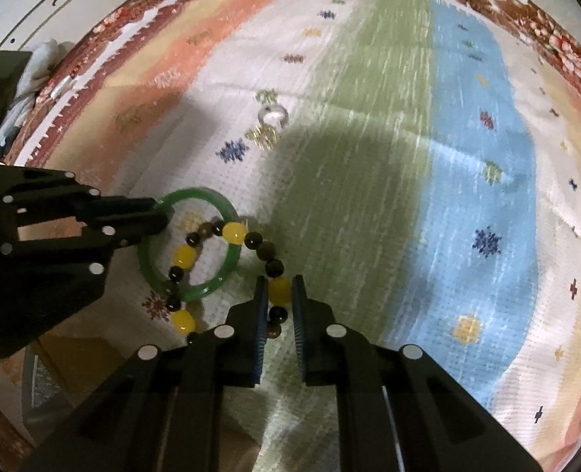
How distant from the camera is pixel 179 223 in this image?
15.4cm

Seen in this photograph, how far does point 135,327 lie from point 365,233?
164 millimetres

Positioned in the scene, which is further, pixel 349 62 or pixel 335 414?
pixel 349 62

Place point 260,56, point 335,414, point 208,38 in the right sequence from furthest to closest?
point 208,38 > point 260,56 > point 335,414

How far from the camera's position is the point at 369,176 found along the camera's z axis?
151mm

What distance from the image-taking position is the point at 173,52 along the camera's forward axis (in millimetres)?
217

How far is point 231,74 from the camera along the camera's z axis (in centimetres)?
19.0

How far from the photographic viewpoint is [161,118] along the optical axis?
18.3cm

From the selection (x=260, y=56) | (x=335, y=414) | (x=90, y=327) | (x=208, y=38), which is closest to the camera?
(x=335, y=414)

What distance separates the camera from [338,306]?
13.2 centimetres

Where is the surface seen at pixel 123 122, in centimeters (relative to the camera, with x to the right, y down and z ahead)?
(-16.8, -11.3, 18.8)

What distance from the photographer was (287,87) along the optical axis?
178 millimetres

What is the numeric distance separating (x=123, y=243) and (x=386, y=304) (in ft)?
0.503

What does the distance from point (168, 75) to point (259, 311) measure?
0.849 ft

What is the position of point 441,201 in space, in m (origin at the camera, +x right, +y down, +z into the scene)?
(0.100, -0.021, 0.141)

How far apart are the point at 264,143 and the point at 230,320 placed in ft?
0.406

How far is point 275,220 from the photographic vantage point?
0.149 meters

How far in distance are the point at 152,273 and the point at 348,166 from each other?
0.147 metres

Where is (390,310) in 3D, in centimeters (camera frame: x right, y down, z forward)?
(5.7, 4.3, 12.8)

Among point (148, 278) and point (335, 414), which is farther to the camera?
point (148, 278)

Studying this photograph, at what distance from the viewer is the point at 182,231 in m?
0.152

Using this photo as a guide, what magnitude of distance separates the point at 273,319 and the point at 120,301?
11.4cm
